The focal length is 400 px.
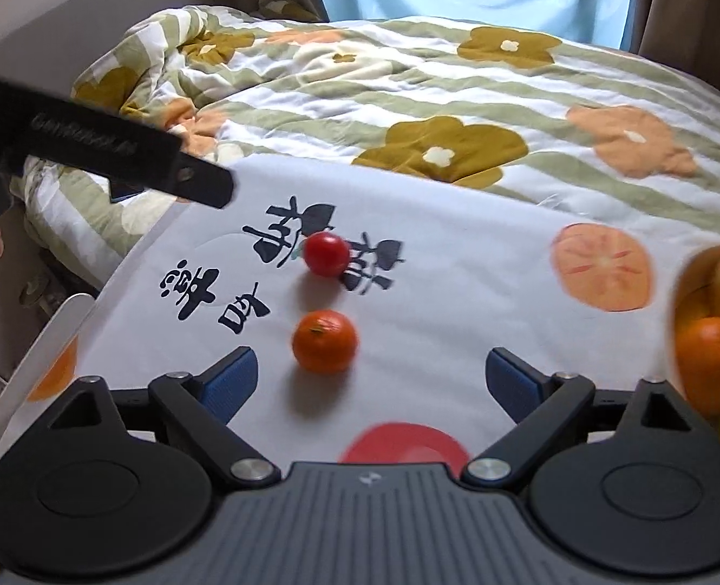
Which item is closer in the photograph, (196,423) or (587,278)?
(196,423)

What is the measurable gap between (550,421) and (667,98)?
1.050 meters

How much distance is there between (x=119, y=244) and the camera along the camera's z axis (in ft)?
2.002

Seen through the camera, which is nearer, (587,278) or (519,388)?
(519,388)

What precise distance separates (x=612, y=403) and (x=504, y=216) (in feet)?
0.758

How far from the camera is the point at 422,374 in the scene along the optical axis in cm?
22.5

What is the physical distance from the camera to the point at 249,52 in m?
0.960

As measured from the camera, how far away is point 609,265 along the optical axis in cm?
24.9

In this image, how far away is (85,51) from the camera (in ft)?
2.771

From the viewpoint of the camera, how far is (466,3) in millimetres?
1151

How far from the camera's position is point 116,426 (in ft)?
0.216

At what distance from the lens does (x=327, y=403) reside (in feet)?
0.725

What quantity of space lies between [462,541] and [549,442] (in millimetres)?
31

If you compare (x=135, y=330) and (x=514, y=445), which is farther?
(x=135, y=330)

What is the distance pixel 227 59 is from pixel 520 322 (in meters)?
1.087

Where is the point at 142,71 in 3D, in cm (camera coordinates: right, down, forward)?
(-54.4, -53.0, 77.8)

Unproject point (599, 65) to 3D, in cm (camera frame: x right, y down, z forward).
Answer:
(61.9, -57.2, 78.0)

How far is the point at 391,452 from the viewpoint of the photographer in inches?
7.86

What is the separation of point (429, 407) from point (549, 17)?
4.885 ft

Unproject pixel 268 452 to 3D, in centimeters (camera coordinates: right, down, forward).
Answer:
(-5.0, 8.9, 20.6)

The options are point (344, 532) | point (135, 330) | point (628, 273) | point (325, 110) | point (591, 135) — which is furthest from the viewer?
point (325, 110)

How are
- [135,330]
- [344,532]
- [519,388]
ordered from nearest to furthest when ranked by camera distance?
[344,532] < [519,388] < [135,330]

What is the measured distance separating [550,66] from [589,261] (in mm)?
820
